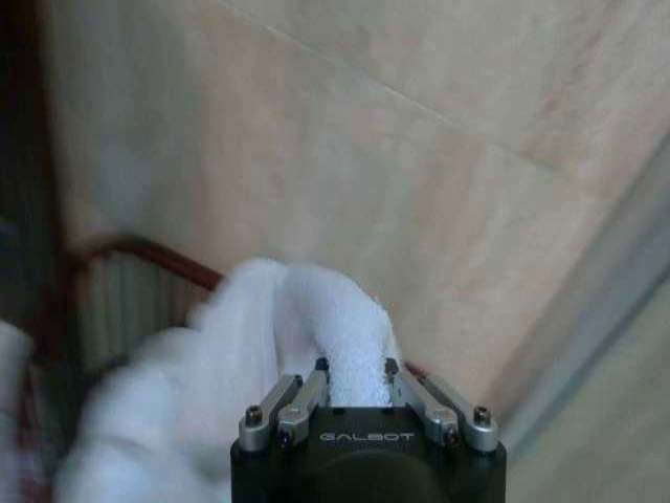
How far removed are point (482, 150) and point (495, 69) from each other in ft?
0.158

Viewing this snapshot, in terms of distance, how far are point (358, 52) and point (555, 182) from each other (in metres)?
0.186

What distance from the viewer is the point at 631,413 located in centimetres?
35.5

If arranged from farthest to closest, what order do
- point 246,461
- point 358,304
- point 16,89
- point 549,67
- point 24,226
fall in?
point 24,226, point 16,89, point 549,67, point 358,304, point 246,461

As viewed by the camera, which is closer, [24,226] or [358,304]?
[358,304]

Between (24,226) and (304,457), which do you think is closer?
(304,457)

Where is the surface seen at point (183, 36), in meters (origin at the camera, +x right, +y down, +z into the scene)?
(-0.136, -0.145, 0.293)

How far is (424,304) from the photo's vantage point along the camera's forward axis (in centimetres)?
35.8

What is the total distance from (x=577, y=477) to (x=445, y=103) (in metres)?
0.378

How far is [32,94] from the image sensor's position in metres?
0.299

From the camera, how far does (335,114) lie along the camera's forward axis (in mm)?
297

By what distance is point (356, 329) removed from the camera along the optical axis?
0.194 metres

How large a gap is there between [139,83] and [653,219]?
0.452 metres

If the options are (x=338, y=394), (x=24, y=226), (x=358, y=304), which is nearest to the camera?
(x=338, y=394)

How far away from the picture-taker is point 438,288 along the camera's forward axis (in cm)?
34.8

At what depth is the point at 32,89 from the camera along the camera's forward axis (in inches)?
11.71

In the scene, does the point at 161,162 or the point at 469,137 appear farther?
the point at 161,162

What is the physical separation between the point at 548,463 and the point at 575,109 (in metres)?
0.317

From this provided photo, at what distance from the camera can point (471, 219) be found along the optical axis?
312mm

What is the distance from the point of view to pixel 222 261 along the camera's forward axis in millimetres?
385

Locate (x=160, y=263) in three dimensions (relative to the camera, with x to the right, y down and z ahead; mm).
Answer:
(-207, 5, 390)

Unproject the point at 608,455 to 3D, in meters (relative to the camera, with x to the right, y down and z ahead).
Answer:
(0.308, 0.169, 0.383)

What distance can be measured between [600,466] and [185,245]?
0.518 m
